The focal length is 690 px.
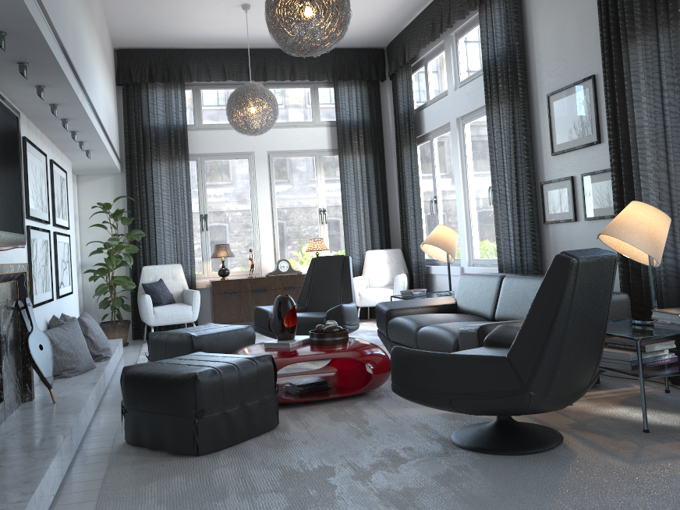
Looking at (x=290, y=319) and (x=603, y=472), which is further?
(x=290, y=319)

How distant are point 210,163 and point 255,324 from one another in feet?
9.91

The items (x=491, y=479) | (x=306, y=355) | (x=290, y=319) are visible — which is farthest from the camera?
(x=290, y=319)

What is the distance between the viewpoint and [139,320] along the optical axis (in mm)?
7734

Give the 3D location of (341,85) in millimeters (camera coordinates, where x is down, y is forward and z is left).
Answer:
(-2053, 8272, -23)

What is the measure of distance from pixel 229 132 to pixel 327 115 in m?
1.23

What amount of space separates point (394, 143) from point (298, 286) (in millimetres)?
2238

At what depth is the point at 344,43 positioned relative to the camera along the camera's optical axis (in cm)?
812

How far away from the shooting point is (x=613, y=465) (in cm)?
267

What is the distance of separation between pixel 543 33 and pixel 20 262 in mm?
4012

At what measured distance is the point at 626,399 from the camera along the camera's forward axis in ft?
12.0

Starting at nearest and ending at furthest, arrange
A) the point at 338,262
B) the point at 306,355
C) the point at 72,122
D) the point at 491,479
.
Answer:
the point at 491,479, the point at 306,355, the point at 72,122, the point at 338,262

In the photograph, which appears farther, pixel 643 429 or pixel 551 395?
pixel 643 429

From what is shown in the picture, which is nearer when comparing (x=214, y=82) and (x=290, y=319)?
(x=290, y=319)

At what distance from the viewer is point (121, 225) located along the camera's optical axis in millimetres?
7778

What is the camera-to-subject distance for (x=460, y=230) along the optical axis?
22.8 ft

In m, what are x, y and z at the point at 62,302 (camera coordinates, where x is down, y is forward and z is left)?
(0.38, 5.61, 2.26)

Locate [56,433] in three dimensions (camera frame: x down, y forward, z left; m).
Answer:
(0.79, 3.07, 1.25)

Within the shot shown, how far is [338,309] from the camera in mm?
5347

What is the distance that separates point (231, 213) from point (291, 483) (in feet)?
18.6

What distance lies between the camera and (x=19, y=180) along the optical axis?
11.7 ft

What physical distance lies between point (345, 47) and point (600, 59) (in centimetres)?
428

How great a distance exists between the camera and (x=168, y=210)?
7.76m
